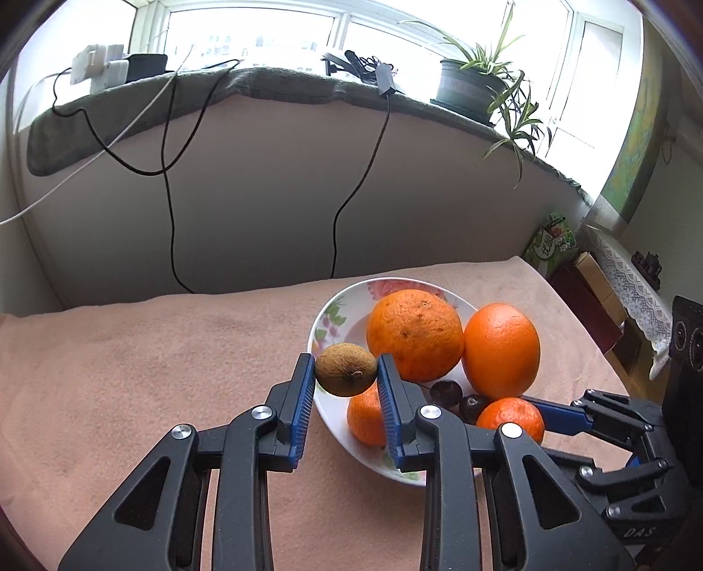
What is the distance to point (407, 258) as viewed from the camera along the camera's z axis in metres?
0.519

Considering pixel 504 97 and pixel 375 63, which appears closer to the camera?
pixel 504 97

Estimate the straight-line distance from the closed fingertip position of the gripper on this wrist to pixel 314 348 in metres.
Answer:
0.048

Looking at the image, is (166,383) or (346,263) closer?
(166,383)

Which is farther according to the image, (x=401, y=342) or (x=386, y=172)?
(x=386, y=172)

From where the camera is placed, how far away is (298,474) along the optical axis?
13.8cm

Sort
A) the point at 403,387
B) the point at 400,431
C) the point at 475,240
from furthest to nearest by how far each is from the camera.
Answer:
the point at 475,240 > the point at 403,387 > the point at 400,431

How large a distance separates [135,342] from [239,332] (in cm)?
9.3

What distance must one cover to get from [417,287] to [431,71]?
3.320 ft

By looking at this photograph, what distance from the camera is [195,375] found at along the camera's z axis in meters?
0.168

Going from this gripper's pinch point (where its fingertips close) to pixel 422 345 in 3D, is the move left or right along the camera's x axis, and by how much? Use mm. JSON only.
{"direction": "right", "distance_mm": 49}

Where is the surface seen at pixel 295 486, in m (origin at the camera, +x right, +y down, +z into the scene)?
(-0.031, 0.119, 0.132)

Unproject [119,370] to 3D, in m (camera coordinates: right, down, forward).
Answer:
(-0.175, 0.060, 0.148)

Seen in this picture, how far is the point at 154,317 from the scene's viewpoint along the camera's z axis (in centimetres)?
19.0

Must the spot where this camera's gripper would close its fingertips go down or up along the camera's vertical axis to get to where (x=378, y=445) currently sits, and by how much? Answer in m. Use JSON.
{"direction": "down", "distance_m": 0.056}

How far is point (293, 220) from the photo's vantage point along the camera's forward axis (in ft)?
1.174

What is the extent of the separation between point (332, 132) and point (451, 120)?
20.1 cm

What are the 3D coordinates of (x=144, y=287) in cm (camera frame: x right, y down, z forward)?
(-30.1, -0.7, 32.2)

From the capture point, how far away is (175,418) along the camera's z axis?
0.141m

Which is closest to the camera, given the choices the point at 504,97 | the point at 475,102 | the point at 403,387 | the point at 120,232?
the point at 403,387

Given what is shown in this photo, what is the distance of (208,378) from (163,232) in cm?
22.5

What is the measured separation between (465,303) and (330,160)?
0.238 metres

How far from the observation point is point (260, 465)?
6.2cm

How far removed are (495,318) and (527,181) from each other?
0.546 metres

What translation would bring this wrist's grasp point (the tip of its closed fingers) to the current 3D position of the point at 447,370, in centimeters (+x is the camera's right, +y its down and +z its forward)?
(7.0, 2.0, 4.2)

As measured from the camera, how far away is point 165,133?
0.683 feet

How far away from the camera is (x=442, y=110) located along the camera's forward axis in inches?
12.70
